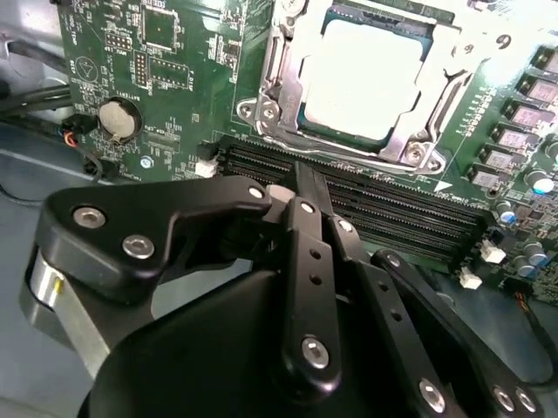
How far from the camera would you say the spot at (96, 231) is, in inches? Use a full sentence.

The spot at (96, 231) is at a depth of 2.7in.

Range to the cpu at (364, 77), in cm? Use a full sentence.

The range from the camera to the cpu at (364, 77) is 14.1cm.

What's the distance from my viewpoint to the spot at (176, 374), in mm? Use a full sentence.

The depth of the spot at (176, 374) is 56mm.

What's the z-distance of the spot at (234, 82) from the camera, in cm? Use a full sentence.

Measured from the camera, the spot at (234, 82) is 16.2cm away.

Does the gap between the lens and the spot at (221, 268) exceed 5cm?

yes

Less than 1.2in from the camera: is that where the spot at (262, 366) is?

no

